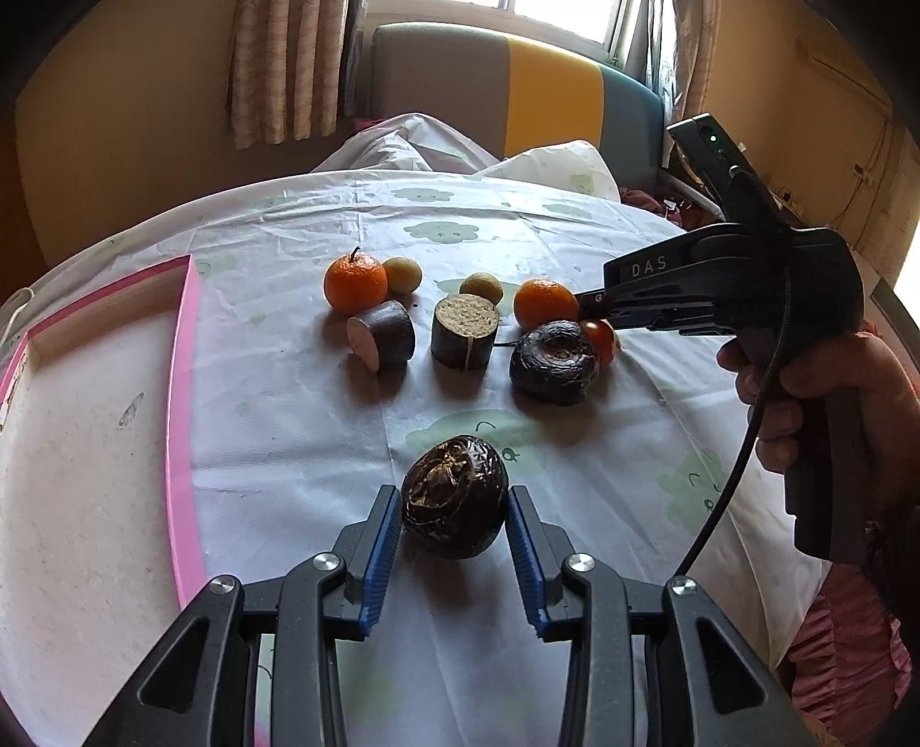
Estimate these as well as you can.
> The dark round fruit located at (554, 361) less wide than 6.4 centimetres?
yes
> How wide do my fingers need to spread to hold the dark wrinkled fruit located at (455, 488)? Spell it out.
four centimetres
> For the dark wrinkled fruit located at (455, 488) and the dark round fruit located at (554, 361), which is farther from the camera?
the dark round fruit
